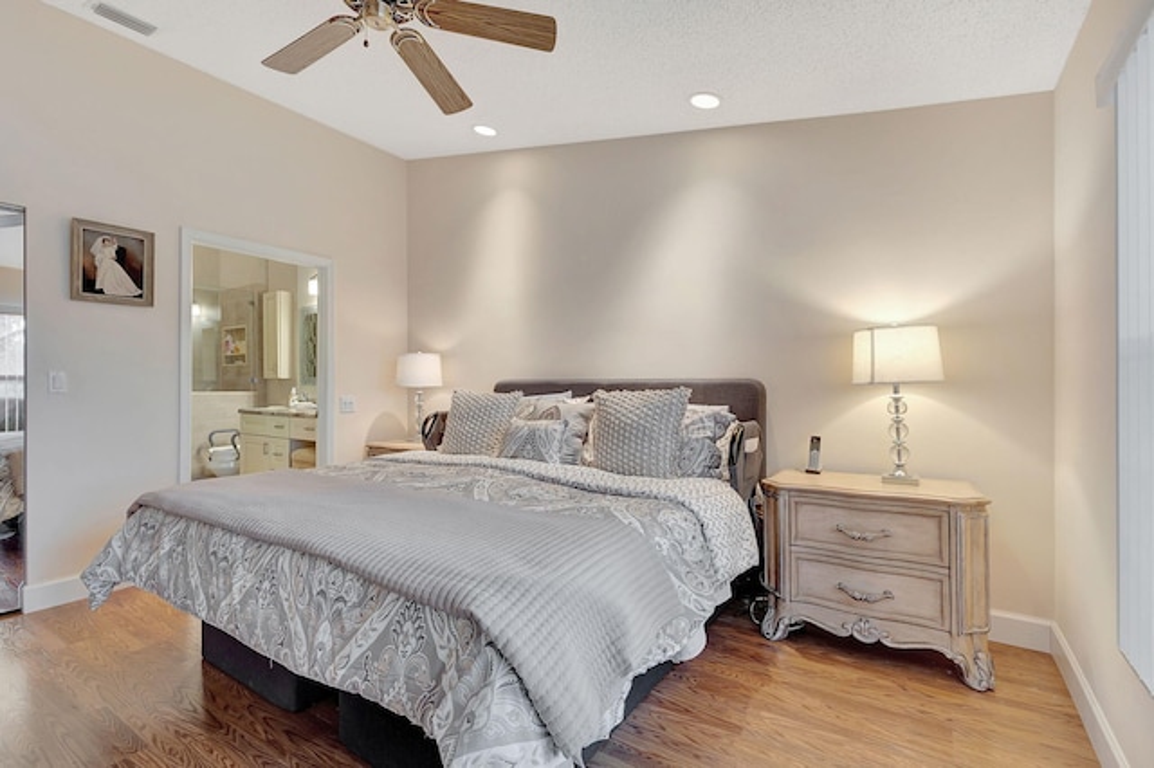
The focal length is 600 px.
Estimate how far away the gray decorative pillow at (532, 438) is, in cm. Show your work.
Edge pixels: (502, 440), (564, 440)
Real size: about 31.9 cm
Size in the image = 564 - 502 = 62 px
Distance from the camera = focal length * real size / size in the image = 600 * 31.9 / 62 = 308.7 cm
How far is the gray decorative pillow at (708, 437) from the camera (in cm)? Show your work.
Edge pixels: (708, 405), (708, 477)
Real size: about 34.0 cm
Size in the image = 477 - 405 = 72 px
Distance from the camera = focal length * real size / size in the image = 600 * 34.0 / 72 = 283.3 cm
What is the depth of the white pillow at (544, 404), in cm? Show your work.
Edge pixels: (520, 404), (572, 398)
Real size: about 30.7 cm
Size in the image = sqrt((572 - 520)^2 + (404 - 398)^2) = 52 px
Distance from the camera = focal length * real size / size in the image = 600 * 30.7 / 52 = 354.2 cm
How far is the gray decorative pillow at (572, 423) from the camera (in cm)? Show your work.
Edge pixels: (567, 398), (567, 463)
Real size: about 34.7 cm
Size in the image = 463 - 398 = 65 px
Distance from the camera = focal length * real size / size in the image = 600 * 34.7 / 65 = 320.3 cm
